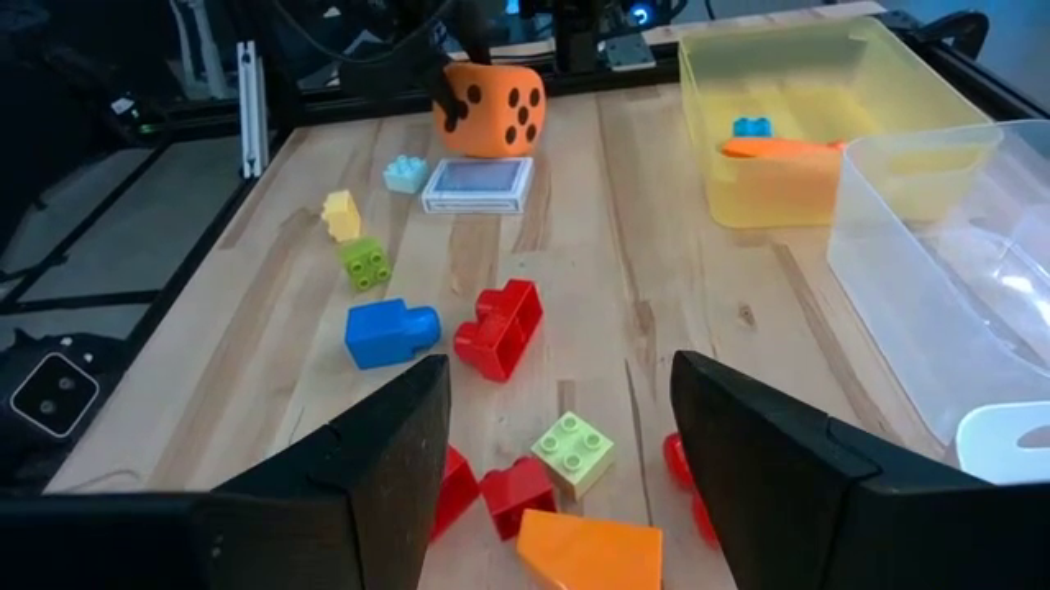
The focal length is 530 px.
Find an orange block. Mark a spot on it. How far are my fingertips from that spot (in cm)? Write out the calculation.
Where the fingertips would meet: pixel (573, 383), depth ≈ 10.9 cm
Orange block: pixel (588, 554), depth ≈ 22.8 cm
Ahead = object depth − fingertip depth = 22.8 − 10.9 = 11.9 cm
Right of the fingertips ≈ 1.8 cm
Down from the fingertips ≈ 9.4 cm
Total distance = √(ahead² + right² + down²) = √(11.9² + 1.8² + 9.4²) = 15.3 cm
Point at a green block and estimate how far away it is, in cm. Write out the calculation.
Position in the image: (575, 448)
Edge pixels: (550, 428), (597, 476)
Span in the image = √((597 − 550)² + (476 − 428)²) = 67 px
Real span ≈ 3.5 cm
Depth = focal length × real span / span in the image = 530 × 3.5 / 67 = 27.7 cm
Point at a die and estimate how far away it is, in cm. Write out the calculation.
Position in the image: (494, 131)
Edge pixels: (486, 155), (492, 65)
Span in the image = √((492 − 486)² + (155 − 65)²) = 90 px
Real span ≈ 8.0 cm
Depth = focal length × real span / span in the image = 530 × 8.0 / 90 = 47.1 cm
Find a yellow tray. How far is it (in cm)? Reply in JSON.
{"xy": [829, 76], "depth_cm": 57.4}
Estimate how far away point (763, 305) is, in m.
0.359
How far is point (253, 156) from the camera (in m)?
0.596
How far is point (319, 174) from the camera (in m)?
0.573
